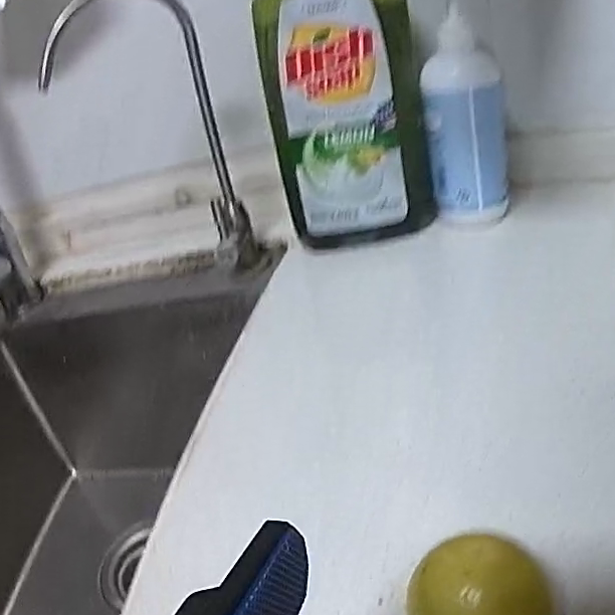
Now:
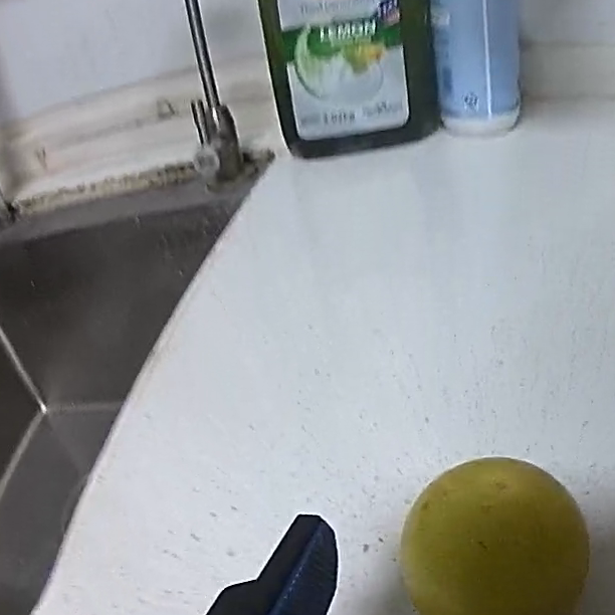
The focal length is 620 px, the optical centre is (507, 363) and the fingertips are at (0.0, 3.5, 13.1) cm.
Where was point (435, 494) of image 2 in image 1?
[438, 550]
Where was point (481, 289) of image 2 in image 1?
[476, 375]
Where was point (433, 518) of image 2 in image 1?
[434, 567]
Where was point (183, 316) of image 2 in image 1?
[215, 402]
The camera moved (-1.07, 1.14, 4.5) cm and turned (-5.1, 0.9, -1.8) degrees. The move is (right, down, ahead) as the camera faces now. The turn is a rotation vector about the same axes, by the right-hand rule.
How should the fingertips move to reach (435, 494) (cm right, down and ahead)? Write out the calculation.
Same point in image 1: (438, 550)
Lens distortion: too large to triangulate
Estimated depth ≈ 14.2 cm
Right of the camera = (x - centre x) * depth / focal length = (435 - 507) * 14.2 / 620 = -1.6 cm
Down from the camera = (y - centre y) * depth / focal length = (494 - 363) * 14.2 / 620 = 3.0 cm
From the fingertips = (right, down, depth) - fingertips = (-1.6, 3.0, 14.2) - (0.0, 3.5, 13.1) = (-1.6, -0.5, 1.1) cm
If I closed now, would that point be between the fingertips? maybe
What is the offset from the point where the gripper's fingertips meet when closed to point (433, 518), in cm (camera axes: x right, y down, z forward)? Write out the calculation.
Same point in image 1: (434, 567)
Lens distortion: too large to triangulate
Estimated depth ≈ 13.7 cm
Right of the camera = (x - centre x) * depth / focal length = (433 - 507) * 13.7 / 620 = -1.6 cm
Down from the camera = (y - centre y) * depth / focal length = (518 - 363) * 13.7 / 620 = 3.4 cm
From the fingertips = (right, down, depth) - fingertips = (-1.6, 3.4, 13.7) - (0.0, 3.5, 13.1) = (-1.6, -0.1, 0.6) cm
If I closed now, would that point be between the fingertips? maybe
